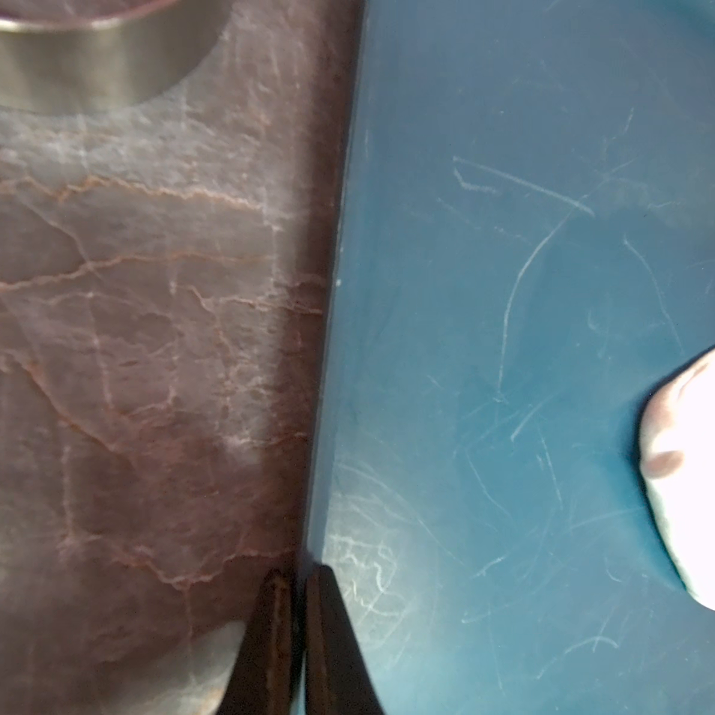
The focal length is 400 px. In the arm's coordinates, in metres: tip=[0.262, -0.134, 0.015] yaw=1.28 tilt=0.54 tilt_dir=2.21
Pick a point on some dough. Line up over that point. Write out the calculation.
Dough: pixel (708, 428)
Spot straight below the gripper: (290, 571)
Gap right in the image ≈ 0.133 m
Gap up in the image ≈ 0.027 m
Image right, in the arm's axes = (cos(yaw), sin(yaw)) = (cos(1.28), sin(1.28)) = (0.287, 0.958)
Image up, in the arm's axes = (-sin(yaw), cos(yaw)) = (-0.958, 0.287)
Move = gap right × image right + gap up × image up = 0.133 × (0.287, 0.958) + 0.027 × (-0.958, 0.287) = (0.012, 0.135) m
New position = tip + move = (0.262, -0.134) + (0.012, 0.135) = (0.274, 0.001) m
Distance to move = √(0.012² + 0.135²) = 0.136 m
Already lined up (within 0.02 m)? 0.136 ≥ 0.02, so no
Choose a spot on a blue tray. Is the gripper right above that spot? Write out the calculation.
Blue tray: pixel (612, 201)
Spot straight below the gripper: (290, 571)
Gap right in the image ≈ 0.095 m
Gap up in the image ≈ 0.092 m
Image right, in the arm's axes = (cos(yaw), sin(yaw)) = (cos(1.28), sin(1.28)) = (0.287, 0.958)
Image up, in the arm's axes = (-sin(yaw), cos(yaw)) = (-0.958, 0.287)
Move = gap right × image right + gap up × image up = 0.095 × (0.287, 0.958) + 0.092 × (-0.958, 0.287) = (-0.061, 0.117) m
New position = tip + move = (0.262, -0.134) + (-0.061, 0.117) = (0.201, -0.017) m
Distance to move = √((-0.061)² + 0.117²) = 0.132 m
Lined up (within 0.02 m)? 0.132 ≥ 0.02, so no
